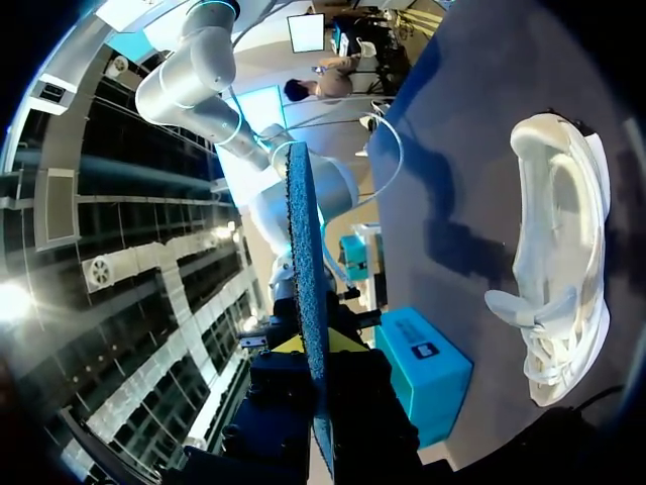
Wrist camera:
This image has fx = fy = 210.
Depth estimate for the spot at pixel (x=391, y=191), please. It's about 716mm away.
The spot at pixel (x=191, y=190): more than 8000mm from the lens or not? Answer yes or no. no
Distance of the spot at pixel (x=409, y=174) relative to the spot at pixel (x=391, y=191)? It comes to 181mm.
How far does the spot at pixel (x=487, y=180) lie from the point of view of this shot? Maybe 244mm.
